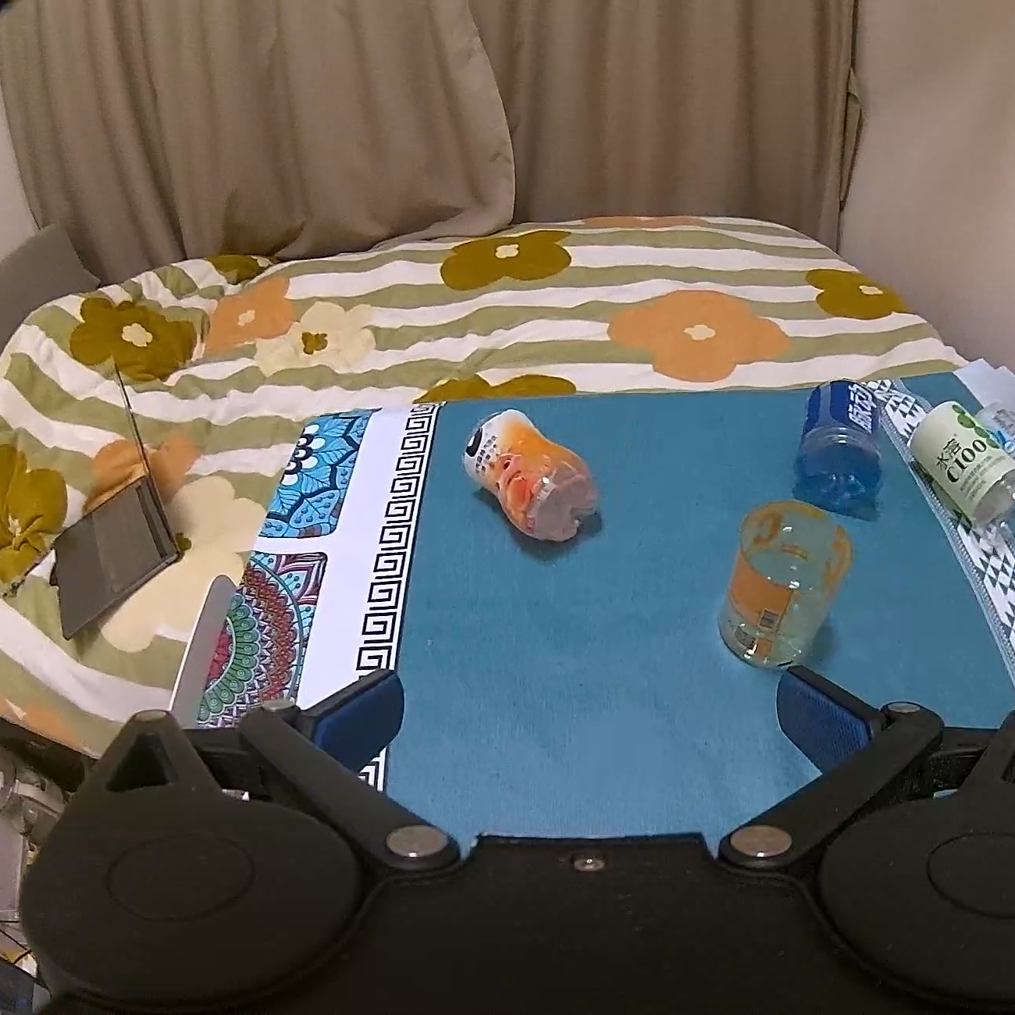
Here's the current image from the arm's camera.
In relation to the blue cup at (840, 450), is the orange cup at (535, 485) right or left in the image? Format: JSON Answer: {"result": "left"}
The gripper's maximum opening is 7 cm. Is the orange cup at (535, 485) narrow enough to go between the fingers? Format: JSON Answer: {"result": true}
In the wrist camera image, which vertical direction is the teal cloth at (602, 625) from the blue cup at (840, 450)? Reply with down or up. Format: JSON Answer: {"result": "down"}
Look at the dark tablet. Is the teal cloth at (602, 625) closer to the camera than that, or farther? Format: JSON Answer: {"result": "closer"}
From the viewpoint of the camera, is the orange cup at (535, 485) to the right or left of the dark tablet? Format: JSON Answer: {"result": "right"}
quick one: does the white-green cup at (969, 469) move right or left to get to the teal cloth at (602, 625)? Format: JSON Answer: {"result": "left"}
